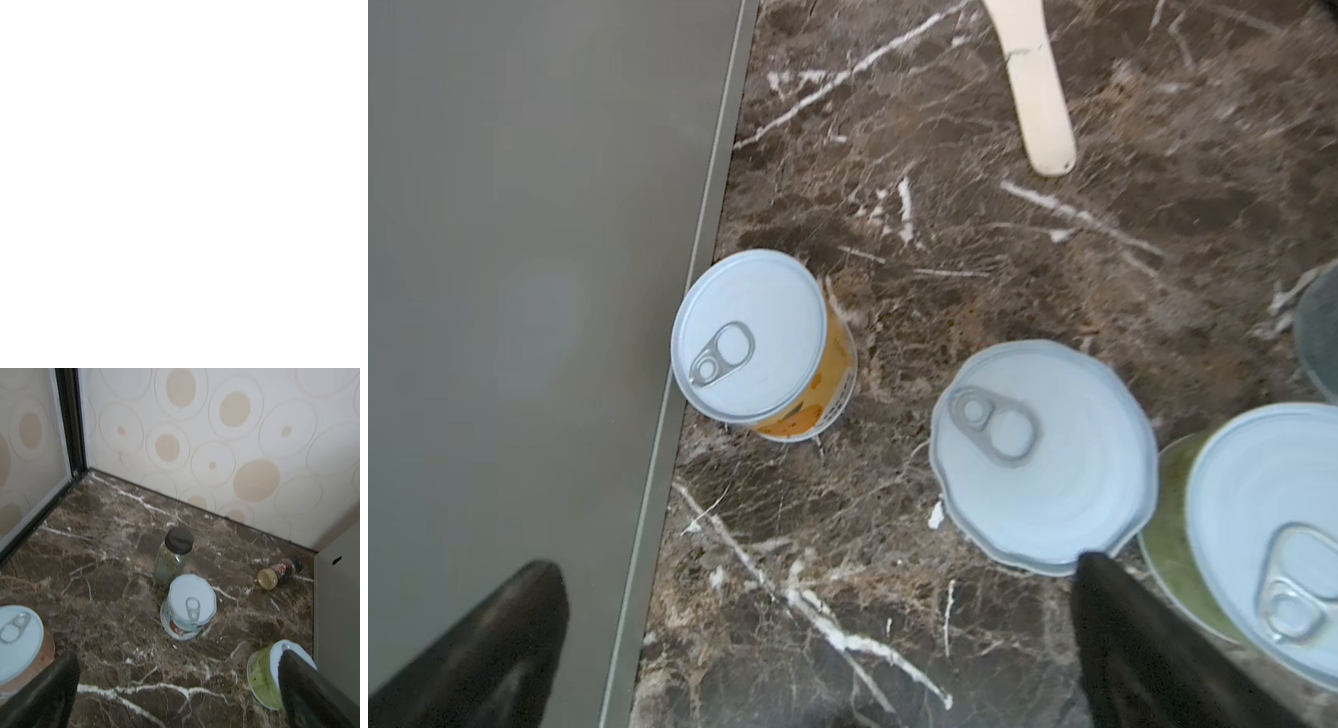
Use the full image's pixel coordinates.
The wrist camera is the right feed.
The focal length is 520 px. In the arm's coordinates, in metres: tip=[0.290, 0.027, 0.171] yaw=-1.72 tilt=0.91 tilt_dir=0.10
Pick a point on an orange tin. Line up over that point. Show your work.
Orange tin: at (758, 344)
Where the gripper would land: (919, 548)
Gap right in the picture ≈ -0.059 m
Gap up in the picture ≈ 0.080 m
Picture right, in the arm's axes = (cos(yaw), sin(yaw)) = (cos(-1.72), sin(-1.72)) = (-0.149, -0.989)
Picture up, in the arm's axes = (-sin(yaw), cos(yaw)) = (0.989, -0.149)
Move = gap right × picture right + gap up × picture up = -0.059 × (-0.149, -0.989) + 0.080 × (0.989, -0.149) = (0.088, 0.046) m
New position = tip + move = (0.290, 0.027) + (0.088, 0.046) = (0.378, 0.073) m
Distance to move = √(0.088² + 0.046²) = 0.099 m
Lined up before the move (within 0.02 m)? 0.099 ≥ 0.02, so no
